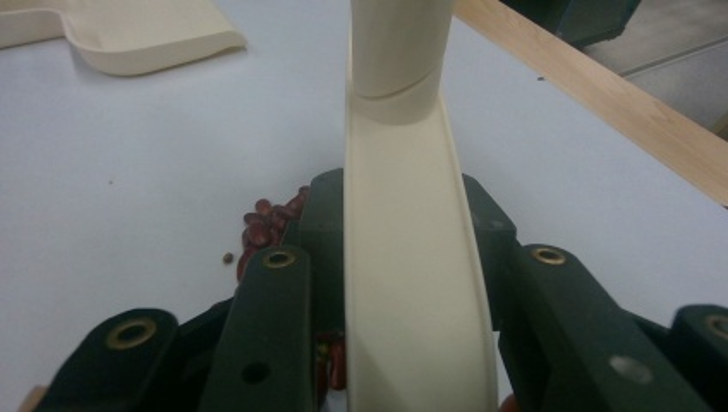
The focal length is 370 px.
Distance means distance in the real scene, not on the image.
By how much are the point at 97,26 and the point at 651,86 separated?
76.31 inches

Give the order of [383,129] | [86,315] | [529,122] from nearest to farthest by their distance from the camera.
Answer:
[383,129], [86,315], [529,122]

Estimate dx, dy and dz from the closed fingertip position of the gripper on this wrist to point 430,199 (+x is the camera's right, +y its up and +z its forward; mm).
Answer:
(5, 8, -34)

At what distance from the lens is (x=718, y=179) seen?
250 mm

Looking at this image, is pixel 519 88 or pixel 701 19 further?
pixel 701 19

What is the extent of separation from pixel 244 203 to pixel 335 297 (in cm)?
12.1

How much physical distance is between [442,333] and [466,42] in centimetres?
29.0

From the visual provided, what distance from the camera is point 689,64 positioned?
1.699m

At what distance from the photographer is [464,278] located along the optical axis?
7.0 cm

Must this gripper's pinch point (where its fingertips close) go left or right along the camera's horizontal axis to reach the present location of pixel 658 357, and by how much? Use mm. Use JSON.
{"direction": "right", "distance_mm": 31}

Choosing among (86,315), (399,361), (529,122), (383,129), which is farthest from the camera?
(529,122)

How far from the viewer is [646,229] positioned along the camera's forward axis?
0.637 feet

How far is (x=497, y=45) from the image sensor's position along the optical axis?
0.301m

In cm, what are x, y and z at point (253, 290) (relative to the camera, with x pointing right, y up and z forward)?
(-1.9, -1.5, 6.6)

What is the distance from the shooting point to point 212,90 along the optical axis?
0.239m

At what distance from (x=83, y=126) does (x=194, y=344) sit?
208mm

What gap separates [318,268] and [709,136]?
1.121ft

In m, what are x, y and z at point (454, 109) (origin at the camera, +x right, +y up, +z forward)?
(0.060, 0.064, 0.245)

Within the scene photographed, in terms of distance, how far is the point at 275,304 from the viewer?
6.2 cm

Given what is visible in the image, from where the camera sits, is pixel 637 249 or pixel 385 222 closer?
pixel 385 222

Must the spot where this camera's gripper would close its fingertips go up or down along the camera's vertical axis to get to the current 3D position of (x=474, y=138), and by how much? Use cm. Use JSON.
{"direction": "up", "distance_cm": 4.8}

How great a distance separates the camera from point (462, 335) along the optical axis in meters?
0.065

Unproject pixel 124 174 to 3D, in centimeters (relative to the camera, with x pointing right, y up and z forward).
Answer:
(-12.4, 1.6, 19.2)

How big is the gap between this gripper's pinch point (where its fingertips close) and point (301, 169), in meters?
0.103

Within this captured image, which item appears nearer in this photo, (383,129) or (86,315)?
(383,129)

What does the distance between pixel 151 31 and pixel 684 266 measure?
364 mm

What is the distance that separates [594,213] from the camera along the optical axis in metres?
0.198
